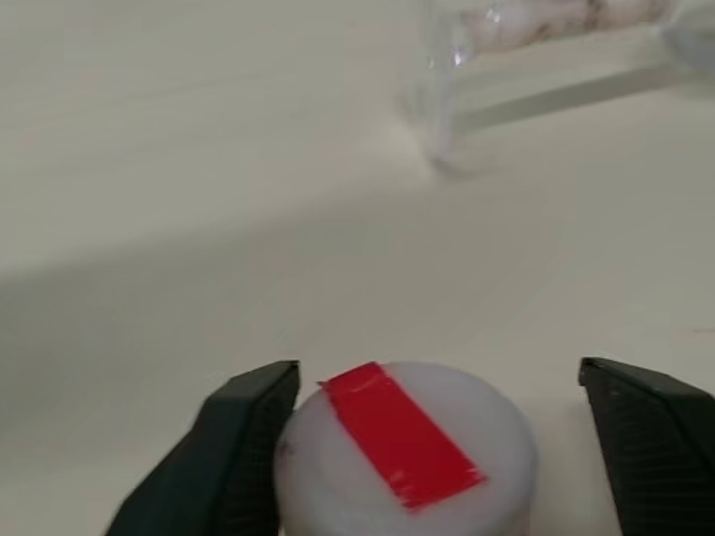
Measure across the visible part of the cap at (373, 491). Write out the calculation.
Actual size ≈ 3.5 cm
Edges: (277, 491), (532, 491)
Apparent size = 532 - 277 = 255 px
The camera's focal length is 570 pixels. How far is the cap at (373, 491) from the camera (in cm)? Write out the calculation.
Depth = focal length × actual size / apparent size = 570 × 3.5 / 255 = 7.8 cm
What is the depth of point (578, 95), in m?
0.20
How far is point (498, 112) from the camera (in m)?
0.20
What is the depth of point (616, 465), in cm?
8.8
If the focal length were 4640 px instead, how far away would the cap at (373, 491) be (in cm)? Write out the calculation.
Depth = focal length × actual size / apparent size = 4640 × 3.5 / 255 = 63.7 cm
